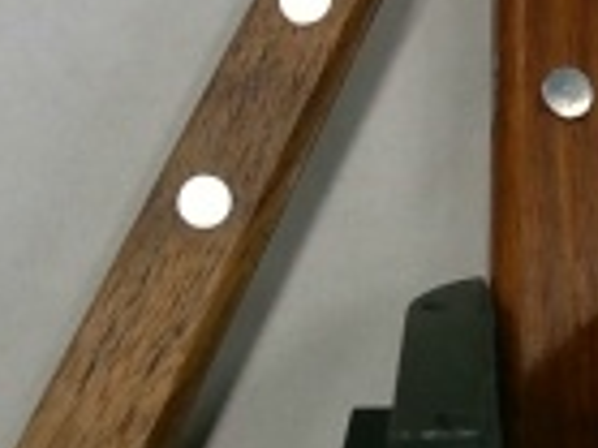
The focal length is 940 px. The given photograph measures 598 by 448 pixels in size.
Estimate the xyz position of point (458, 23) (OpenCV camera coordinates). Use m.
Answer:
(0.021, -0.026, 0.124)

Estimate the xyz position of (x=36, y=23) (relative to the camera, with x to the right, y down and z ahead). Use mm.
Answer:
(-33, -26, 134)

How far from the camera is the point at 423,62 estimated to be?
4.86 inches

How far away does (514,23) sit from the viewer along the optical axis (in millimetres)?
94

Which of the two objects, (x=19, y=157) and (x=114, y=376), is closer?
(x=114, y=376)

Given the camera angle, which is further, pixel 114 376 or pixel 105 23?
pixel 105 23

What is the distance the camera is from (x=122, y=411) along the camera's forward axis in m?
0.108

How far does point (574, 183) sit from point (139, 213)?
5.1cm

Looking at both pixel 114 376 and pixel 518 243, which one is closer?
pixel 518 243

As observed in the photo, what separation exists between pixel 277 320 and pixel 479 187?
0.100 feet

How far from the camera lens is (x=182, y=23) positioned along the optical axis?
13.1 cm

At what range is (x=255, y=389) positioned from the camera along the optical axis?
0.117 m

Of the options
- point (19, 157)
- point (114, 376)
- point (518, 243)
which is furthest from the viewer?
point (19, 157)

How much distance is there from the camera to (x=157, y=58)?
130 millimetres

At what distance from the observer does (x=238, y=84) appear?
0.373 ft

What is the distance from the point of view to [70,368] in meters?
0.110

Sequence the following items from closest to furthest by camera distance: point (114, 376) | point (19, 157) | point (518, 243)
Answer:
1. point (518, 243)
2. point (114, 376)
3. point (19, 157)

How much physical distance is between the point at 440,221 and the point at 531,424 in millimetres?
40

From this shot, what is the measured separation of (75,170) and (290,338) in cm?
3.6

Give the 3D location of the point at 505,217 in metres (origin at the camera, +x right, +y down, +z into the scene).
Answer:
(0.020, -0.001, 0.088)

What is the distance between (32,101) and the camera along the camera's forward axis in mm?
131

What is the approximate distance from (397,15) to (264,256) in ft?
0.119

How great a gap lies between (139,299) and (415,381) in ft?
0.146
